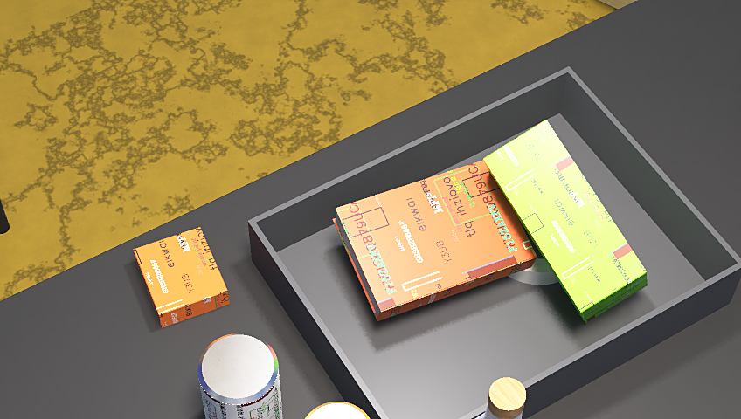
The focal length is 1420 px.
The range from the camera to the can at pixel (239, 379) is 1.3 m.
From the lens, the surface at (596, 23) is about 1.7 m away.
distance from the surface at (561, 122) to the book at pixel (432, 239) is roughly 0.3 m
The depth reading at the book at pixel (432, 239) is 1.4 m.
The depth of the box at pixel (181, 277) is 1.4 m.
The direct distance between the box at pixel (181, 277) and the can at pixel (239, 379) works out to 0.2 m.
